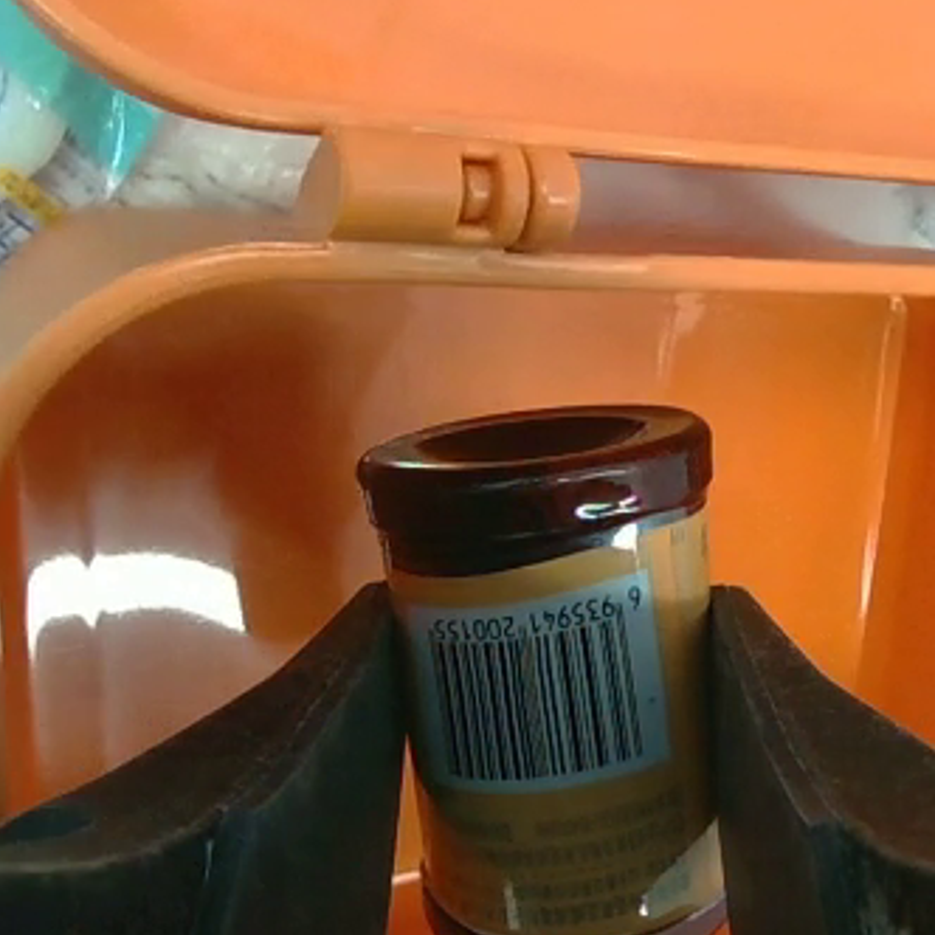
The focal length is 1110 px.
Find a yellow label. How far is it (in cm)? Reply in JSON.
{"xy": [556, 674], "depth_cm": 11.6}
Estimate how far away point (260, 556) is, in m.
0.213
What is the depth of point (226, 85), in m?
0.081
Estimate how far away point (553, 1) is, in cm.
9.9
